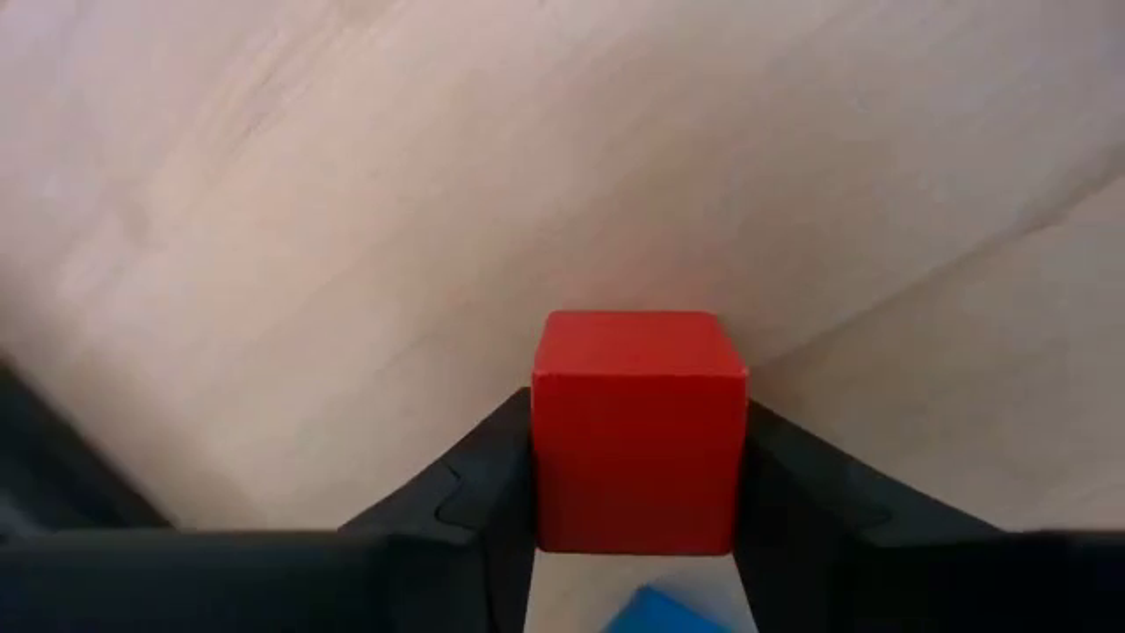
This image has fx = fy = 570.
How wide is the red block, so I know how far to open the claw? In cm, please.
Answer:
2.9 cm
